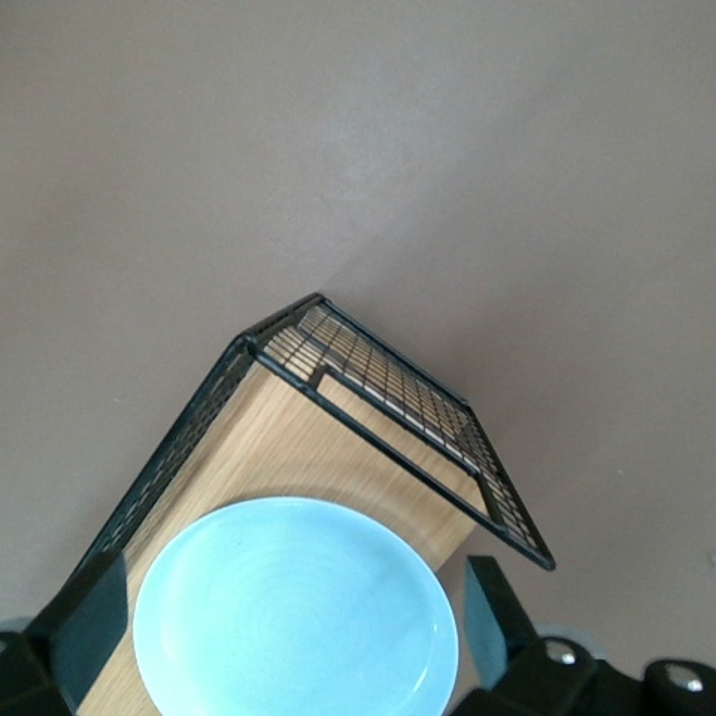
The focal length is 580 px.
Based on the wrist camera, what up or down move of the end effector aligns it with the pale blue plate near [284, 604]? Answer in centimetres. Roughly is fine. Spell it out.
down eleven centimetres
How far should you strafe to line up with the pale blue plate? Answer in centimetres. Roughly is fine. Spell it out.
left two centimetres
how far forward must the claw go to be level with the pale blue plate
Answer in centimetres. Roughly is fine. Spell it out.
seventeen centimetres
